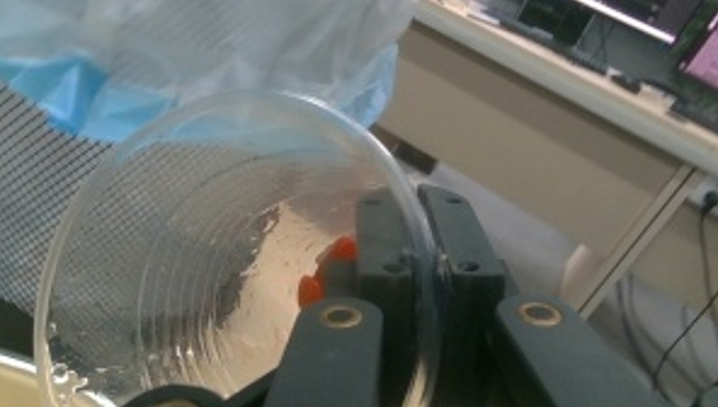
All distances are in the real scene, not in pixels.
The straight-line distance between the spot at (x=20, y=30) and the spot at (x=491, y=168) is 1.42 metres.
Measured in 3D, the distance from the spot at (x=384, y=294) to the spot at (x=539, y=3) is 1.80 metres.
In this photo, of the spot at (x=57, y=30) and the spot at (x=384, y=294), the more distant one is the spot at (x=57, y=30).
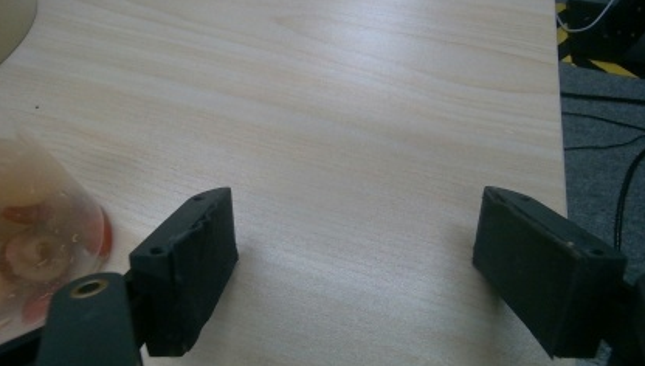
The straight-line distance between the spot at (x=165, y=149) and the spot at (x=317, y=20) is 0.10 metres.
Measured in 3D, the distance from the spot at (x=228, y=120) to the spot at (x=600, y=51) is 1.36 metres.
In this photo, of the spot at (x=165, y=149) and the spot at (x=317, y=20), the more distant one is the spot at (x=317, y=20).
